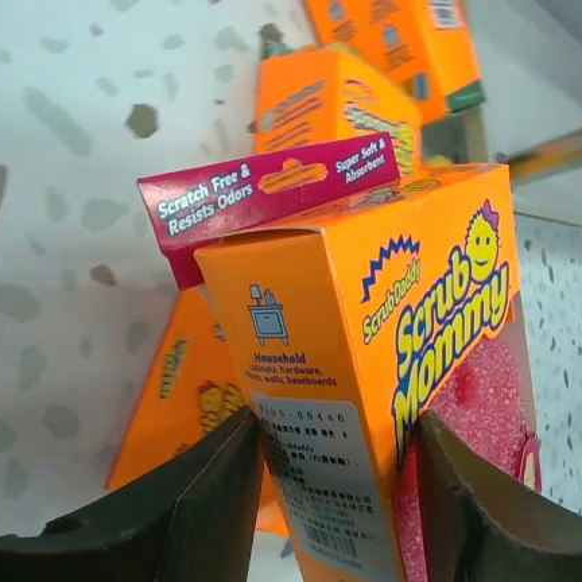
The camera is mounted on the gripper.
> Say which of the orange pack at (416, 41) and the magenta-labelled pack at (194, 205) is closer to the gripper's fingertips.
magenta-labelled pack
